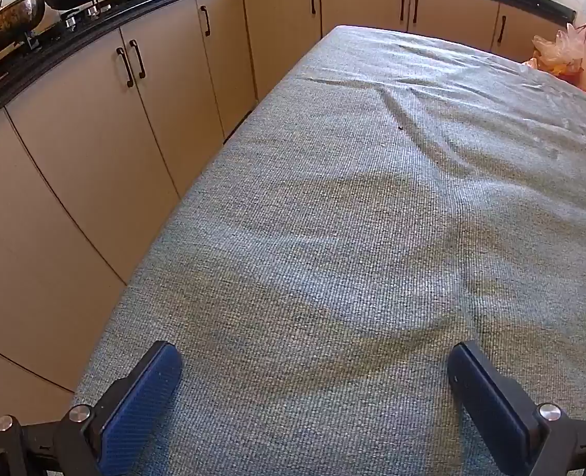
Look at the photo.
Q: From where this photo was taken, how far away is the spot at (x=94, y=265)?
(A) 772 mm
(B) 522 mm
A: (A) 772 mm
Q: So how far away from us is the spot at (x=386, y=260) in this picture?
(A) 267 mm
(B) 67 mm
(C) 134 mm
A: (C) 134 mm
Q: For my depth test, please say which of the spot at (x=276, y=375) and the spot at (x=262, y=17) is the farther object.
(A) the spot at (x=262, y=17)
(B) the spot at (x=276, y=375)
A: (A) the spot at (x=262, y=17)
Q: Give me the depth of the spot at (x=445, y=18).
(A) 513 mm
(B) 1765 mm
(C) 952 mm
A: (C) 952 mm
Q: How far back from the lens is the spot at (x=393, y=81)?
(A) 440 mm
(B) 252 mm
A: (B) 252 mm
